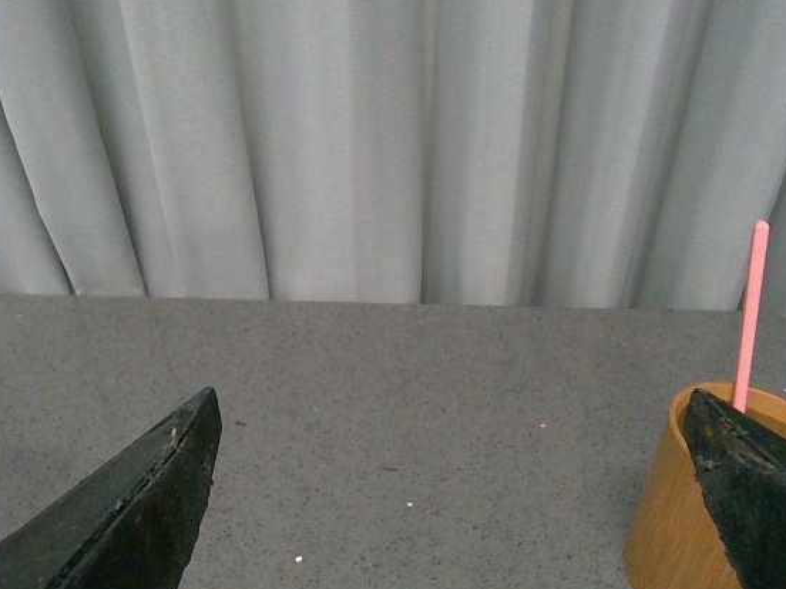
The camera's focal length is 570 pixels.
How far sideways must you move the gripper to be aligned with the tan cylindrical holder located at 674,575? right by 150 millimeters
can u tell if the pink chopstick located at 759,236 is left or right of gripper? right
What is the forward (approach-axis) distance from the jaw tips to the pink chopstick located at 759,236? 211 millimeters
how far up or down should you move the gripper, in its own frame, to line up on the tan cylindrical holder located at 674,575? down by 237 millimeters
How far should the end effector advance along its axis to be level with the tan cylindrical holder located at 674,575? 115 millimeters
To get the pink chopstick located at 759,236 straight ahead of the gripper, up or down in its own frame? down
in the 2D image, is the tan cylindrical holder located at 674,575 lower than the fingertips yes
